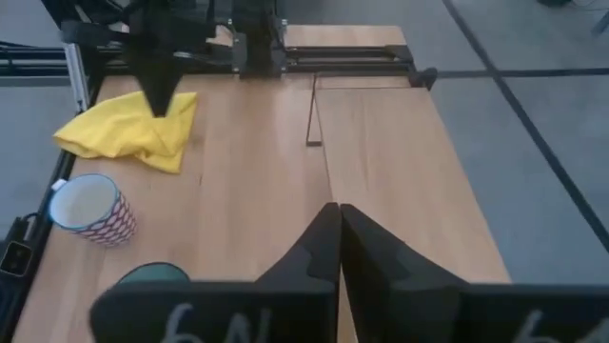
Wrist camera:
How far away does point x=544, y=46 sit from the point where this was shot? I need it in m. -> 2.64
I need to know if point x=520, y=219 is closer than 0.8 metres to the camera. -> no
Which one is closer to the lens, point x=524, y=239 or point x=529, y=156, in this image? -> point x=524, y=239
Guess how far point x=157, y=312 is from the lens. I need it in m. -> 0.03
